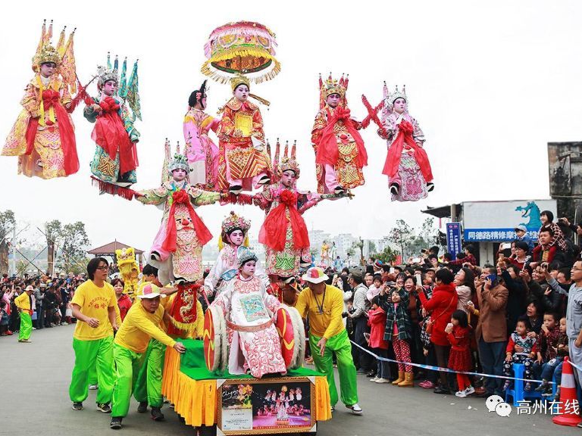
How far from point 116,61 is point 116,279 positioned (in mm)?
4059

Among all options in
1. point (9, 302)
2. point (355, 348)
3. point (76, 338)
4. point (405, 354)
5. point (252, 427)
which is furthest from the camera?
point (9, 302)

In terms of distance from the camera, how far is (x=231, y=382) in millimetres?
5731

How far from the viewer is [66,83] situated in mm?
7152

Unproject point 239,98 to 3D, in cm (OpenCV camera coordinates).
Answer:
(-63, -144, 788)

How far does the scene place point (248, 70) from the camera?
8.37 meters

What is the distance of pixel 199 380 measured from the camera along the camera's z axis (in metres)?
5.75

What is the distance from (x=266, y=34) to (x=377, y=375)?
5.24 meters

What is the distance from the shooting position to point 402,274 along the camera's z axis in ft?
30.7

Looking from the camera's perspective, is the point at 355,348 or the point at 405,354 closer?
the point at 405,354

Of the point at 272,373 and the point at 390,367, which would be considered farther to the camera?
the point at 390,367

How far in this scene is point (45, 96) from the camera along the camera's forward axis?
271 inches

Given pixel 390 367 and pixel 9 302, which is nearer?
pixel 390 367

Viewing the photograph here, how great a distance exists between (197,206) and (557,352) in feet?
13.9

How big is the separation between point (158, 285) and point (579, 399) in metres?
4.71

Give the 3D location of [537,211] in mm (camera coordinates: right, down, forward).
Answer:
(7914, -207, 21055)

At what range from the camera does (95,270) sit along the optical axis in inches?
287

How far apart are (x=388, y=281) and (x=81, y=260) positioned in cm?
3793

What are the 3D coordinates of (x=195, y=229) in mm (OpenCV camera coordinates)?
(-1064, 131, 7282)

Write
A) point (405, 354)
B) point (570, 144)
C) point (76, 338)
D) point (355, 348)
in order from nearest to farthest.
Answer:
point (76, 338)
point (405, 354)
point (355, 348)
point (570, 144)

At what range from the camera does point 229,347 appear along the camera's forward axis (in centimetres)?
607

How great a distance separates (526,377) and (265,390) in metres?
3.19

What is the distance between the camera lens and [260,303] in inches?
248
